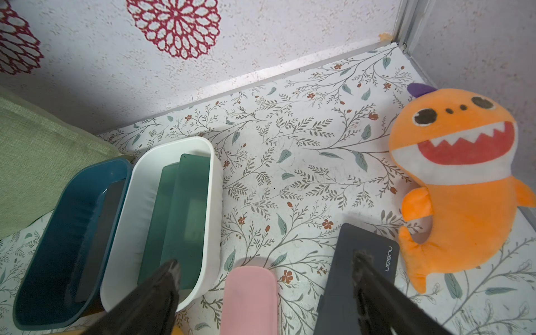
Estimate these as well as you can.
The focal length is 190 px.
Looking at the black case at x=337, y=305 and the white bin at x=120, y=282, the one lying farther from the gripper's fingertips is the white bin.
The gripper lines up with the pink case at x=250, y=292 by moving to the left.
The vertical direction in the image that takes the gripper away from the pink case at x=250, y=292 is up.
